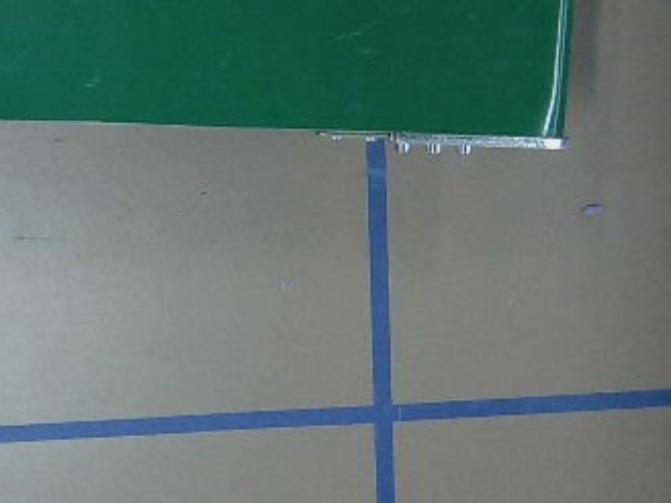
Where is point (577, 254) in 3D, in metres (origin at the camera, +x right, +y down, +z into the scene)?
(0.131, 0.001, 0.533)

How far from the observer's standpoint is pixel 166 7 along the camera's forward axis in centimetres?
41.2

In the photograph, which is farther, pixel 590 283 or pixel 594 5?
pixel 590 283

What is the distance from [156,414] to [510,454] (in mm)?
202

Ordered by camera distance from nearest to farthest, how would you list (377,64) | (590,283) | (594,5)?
(377,64)
(594,5)
(590,283)

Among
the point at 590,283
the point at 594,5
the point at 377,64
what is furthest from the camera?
the point at 590,283

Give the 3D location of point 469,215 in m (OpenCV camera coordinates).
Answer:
(0.072, -0.020, 0.522)

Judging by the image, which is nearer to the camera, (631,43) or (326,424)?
(631,43)

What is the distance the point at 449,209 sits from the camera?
1.706ft

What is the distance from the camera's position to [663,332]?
549 mm

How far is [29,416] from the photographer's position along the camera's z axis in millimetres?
523

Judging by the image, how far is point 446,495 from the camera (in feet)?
1.83

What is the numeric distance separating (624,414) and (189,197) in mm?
274

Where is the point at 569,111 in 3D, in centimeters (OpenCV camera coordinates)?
(12.4, -7.5, 51.4)

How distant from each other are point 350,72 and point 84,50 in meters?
0.12

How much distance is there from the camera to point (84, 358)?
0.52 meters

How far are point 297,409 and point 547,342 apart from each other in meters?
0.14

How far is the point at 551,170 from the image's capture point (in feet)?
1.71

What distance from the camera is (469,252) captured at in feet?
1.73

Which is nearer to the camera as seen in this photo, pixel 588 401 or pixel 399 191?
pixel 399 191

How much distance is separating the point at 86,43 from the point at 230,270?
156mm

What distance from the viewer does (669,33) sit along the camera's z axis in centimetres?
51.0

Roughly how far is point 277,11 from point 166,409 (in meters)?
0.24
